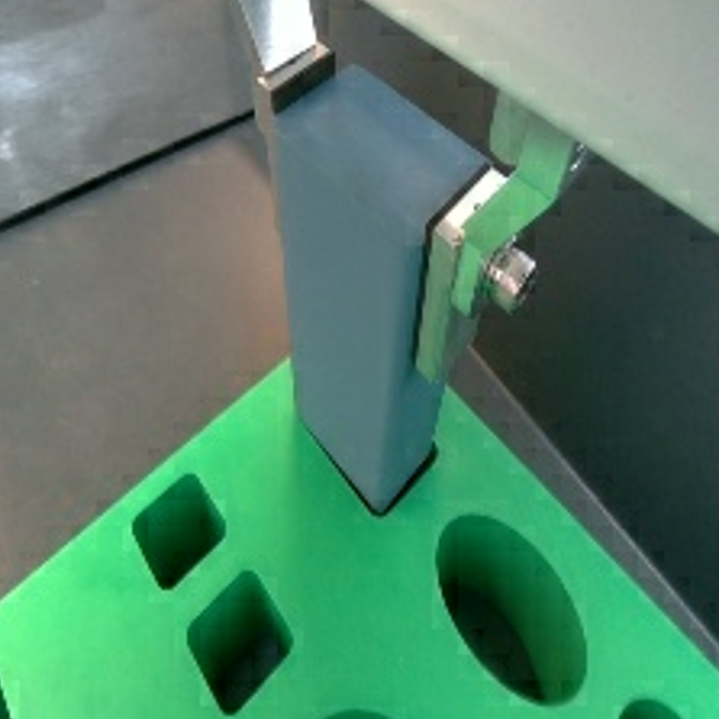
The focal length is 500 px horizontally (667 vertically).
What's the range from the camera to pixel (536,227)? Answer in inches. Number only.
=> 9.7
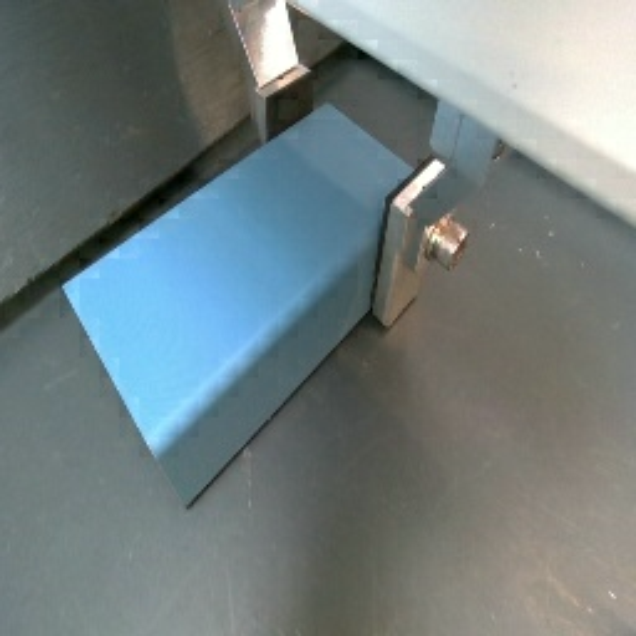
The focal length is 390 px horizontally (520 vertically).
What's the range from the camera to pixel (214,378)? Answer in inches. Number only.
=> 3.9
